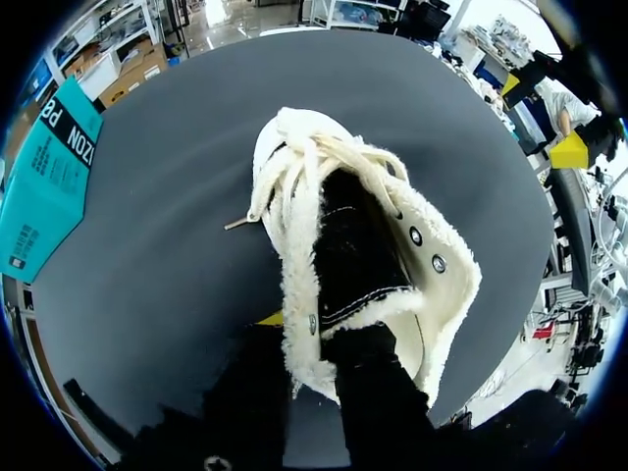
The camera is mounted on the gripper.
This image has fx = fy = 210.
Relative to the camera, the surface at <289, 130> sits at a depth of 9.4 cm.
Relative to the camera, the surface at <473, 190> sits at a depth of 20.5 cm.
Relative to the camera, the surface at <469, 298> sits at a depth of 7.1 cm.
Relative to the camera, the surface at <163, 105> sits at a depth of 20.2 cm.
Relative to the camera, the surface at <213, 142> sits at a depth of 18.5 cm.
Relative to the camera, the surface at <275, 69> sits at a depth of 23.6 cm.
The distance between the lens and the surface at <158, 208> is 15.9 cm.
